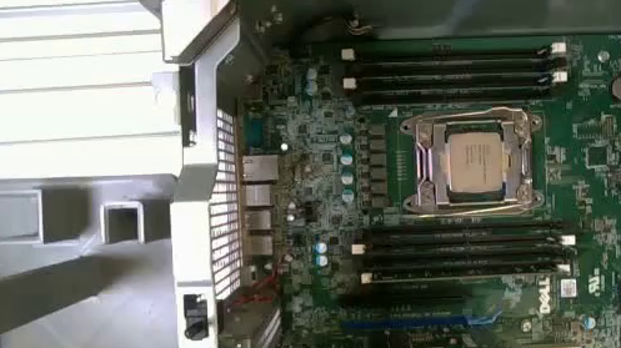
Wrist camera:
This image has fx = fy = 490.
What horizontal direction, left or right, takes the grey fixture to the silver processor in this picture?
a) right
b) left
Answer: a
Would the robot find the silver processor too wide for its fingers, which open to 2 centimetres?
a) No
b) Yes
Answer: b
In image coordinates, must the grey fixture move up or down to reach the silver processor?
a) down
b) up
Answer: b
